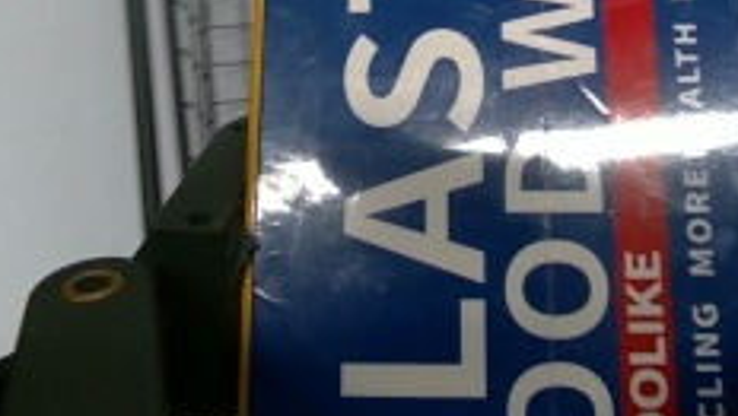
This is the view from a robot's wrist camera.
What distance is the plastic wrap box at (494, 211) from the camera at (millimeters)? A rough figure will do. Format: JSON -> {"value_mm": 75}
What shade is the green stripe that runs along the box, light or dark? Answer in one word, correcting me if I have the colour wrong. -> Red
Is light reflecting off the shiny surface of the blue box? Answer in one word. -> Yes
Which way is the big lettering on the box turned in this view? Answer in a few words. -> turned sideways
